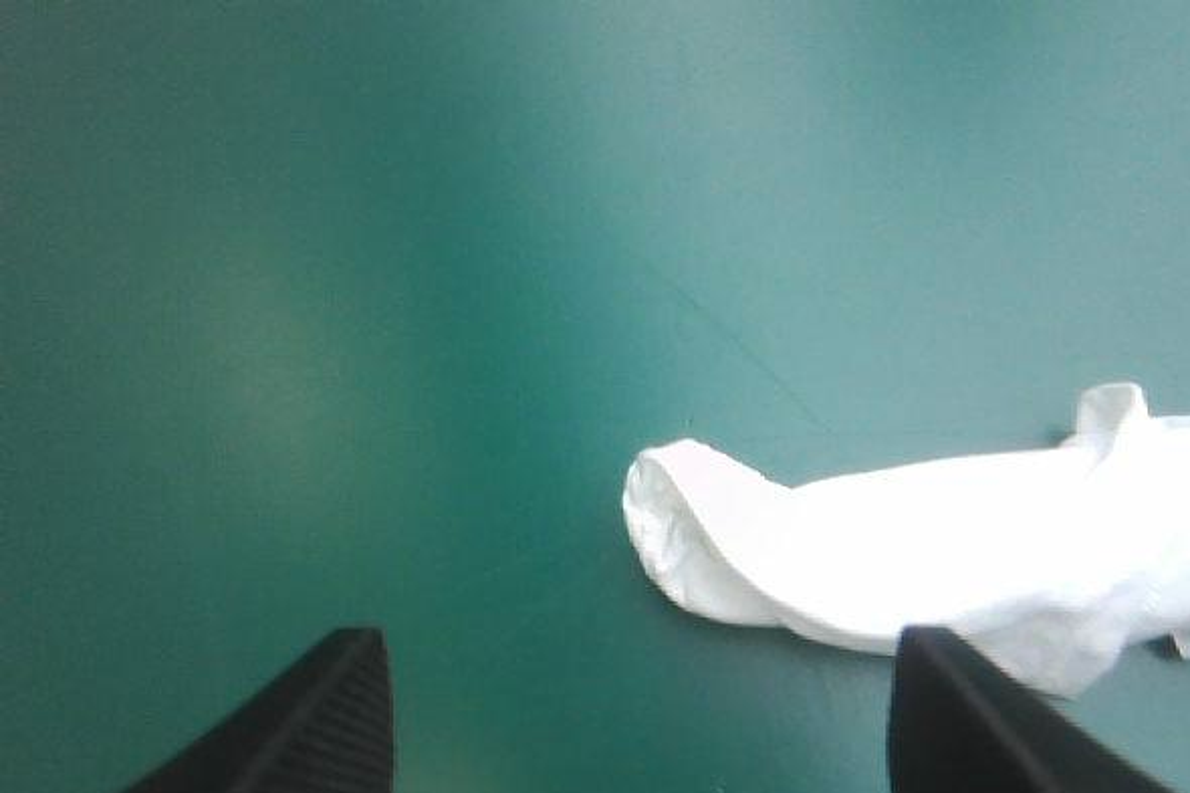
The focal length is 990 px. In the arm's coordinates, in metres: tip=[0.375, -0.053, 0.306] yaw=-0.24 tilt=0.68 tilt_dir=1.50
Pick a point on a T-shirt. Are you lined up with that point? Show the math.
T-shirt: at (969, 545)
Going straight down, the gripper lands at: (738, 730)
Offset right in the picture ≈ 0.078 m
Offset up in the picture ≈ 0.055 m
Picture right, in the arm's axes = (cos(yaw), sin(yaw)) = (cos(-0.24), sin(-0.24)) = (0.971, -0.238)
Picture up, in the arm's axes = (-sin(yaw), cos(yaw)) = (0.238, 0.971)
Move = offset right × picture right + offset up × picture up = 0.078 × (0.971, -0.238) + 0.055 × (0.238, 0.971) = (0.089, 0.035) m
Target = tip + move = (0.375, -0.053) + (0.089, 0.035) = (0.464, -0.018) m
Distance to move = √(0.089² + 0.035²) = 0.096 m
Lined up (within 0.02 m)? 0.096 ≥ 0.02, so no
